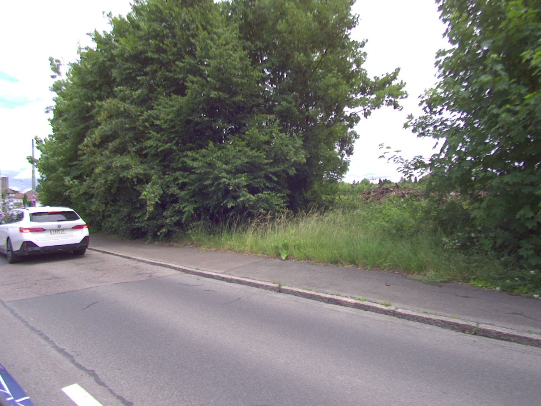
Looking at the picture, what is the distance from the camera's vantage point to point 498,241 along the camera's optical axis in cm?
588

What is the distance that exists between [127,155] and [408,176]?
9.53 metres

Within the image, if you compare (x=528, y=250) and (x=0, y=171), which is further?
(x=0, y=171)

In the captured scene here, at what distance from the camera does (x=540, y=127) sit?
15.7 feet

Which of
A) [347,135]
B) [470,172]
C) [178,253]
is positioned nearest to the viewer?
[470,172]

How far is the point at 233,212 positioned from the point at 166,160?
2958 mm

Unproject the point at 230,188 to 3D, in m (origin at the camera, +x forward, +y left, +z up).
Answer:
(10.19, 1.21, 0.42)

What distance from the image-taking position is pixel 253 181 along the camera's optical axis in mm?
11072

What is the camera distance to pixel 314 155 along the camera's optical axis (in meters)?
13.0

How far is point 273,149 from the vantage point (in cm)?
1213

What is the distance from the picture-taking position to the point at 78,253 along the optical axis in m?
8.96

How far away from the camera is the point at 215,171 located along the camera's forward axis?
1024 centimetres

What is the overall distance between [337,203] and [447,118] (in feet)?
26.1

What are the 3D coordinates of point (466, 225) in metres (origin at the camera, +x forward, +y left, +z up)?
(6.83, -3.90, -0.44)

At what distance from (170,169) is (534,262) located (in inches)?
400

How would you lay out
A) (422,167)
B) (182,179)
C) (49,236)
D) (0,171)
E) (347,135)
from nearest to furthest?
(422,167) → (49,236) → (182,179) → (347,135) → (0,171)

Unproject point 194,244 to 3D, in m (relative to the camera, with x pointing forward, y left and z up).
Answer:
(10.63, 2.40, -1.27)

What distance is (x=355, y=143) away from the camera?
20.4 metres

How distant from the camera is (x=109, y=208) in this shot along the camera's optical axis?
14.2 meters

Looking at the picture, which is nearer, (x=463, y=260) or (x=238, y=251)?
(x=463, y=260)

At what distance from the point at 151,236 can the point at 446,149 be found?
9745 millimetres

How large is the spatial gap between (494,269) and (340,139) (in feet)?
47.6

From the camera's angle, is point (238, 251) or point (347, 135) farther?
point (347, 135)
